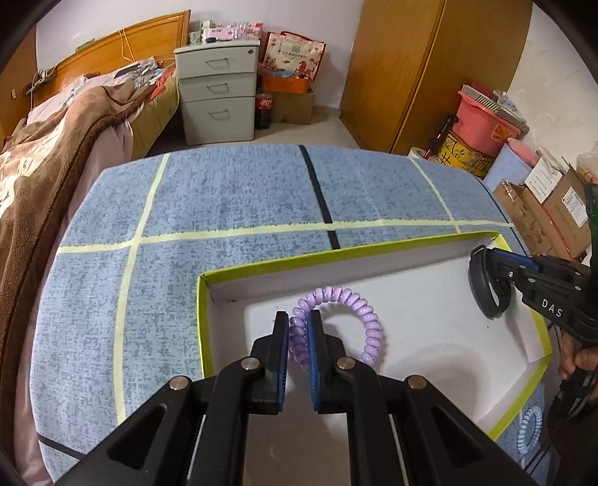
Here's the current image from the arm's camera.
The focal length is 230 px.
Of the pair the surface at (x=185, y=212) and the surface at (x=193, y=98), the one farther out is the surface at (x=193, y=98).
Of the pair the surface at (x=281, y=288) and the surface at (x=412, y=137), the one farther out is the surface at (x=412, y=137).
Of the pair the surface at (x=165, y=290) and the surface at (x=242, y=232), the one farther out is the surface at (x=242, y=232).
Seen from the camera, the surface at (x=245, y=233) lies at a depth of 170 millimetres.
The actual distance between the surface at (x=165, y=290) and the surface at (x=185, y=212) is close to 71 millimetres.
